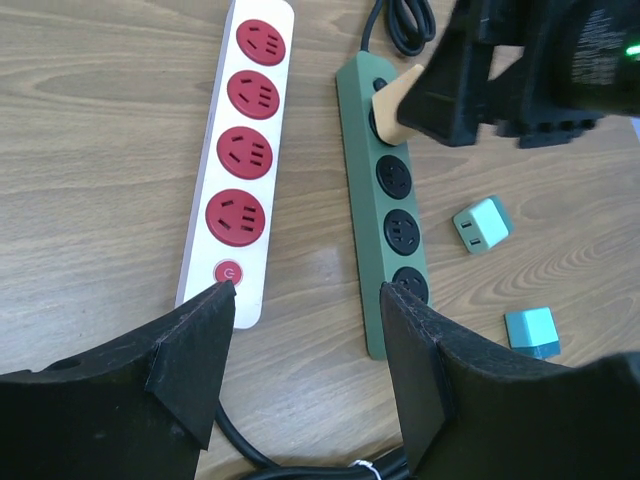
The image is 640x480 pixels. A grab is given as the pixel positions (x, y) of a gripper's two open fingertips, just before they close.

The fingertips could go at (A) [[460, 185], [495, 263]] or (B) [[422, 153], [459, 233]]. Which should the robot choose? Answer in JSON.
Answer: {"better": "A", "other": "finger_hits_object"}

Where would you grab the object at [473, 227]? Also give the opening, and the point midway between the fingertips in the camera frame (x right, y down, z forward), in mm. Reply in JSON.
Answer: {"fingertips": [[451, 188], [501, 260]], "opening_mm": 88, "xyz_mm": [148, -20, 376]}

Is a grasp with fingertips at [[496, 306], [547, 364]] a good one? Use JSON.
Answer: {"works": true}

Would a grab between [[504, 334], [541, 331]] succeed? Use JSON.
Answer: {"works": true}

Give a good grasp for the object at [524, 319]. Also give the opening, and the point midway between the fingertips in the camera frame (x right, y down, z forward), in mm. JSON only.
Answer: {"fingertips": [[521, 288], [528, 376]], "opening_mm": 83, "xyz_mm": [194, 82, 373]}

